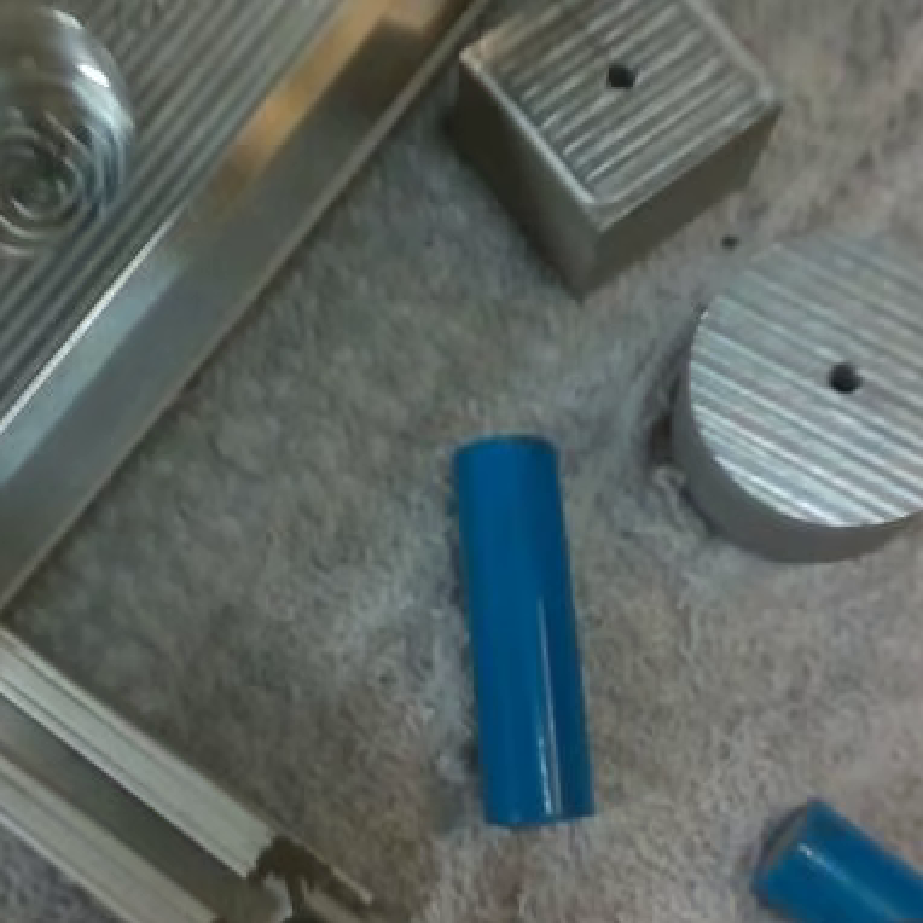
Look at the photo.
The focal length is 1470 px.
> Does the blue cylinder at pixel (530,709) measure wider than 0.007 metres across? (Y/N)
Y.
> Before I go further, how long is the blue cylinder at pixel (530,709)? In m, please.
Around 0.065 metres.
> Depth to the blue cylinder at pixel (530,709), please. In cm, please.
Around 23.9 centimetres.
